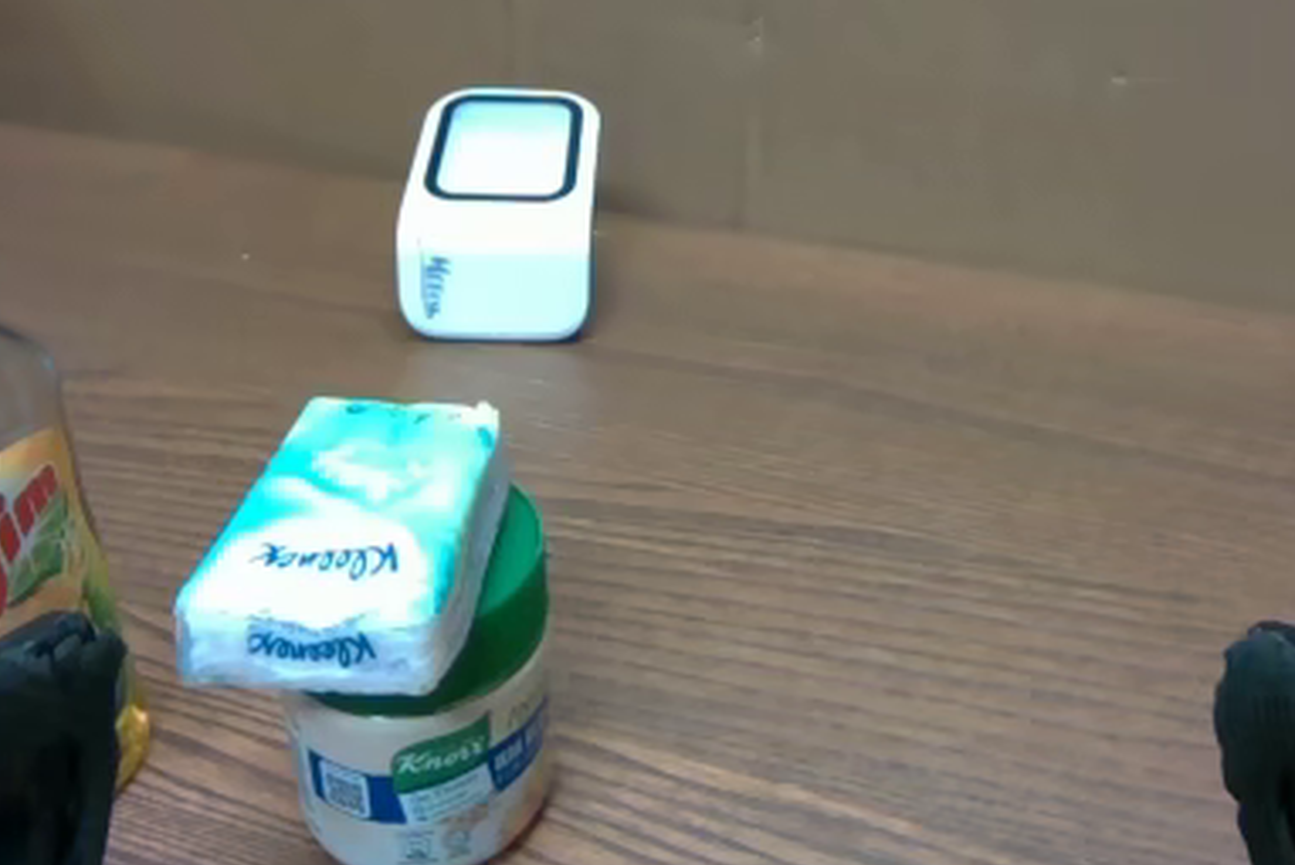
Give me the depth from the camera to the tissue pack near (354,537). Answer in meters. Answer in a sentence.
The camera sees the tissue pack near (354,537) at a depth of 0.222 meters.
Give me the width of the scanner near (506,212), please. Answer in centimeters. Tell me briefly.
The width of the scanner near (506,212) is 8.9 centimeters.
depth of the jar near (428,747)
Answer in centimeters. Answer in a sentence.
The z-distance from the camera to the jar near (428,747) is 24.8 centimeters.
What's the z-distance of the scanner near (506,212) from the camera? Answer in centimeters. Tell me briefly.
The scanner near (506,212) is at a depth of 51.1 centimeters.
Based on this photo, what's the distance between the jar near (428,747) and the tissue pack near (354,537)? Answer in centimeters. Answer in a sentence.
distance from the jar near (428,747) to the tissue pack near (354,537) is roughly 6.1 centimeters
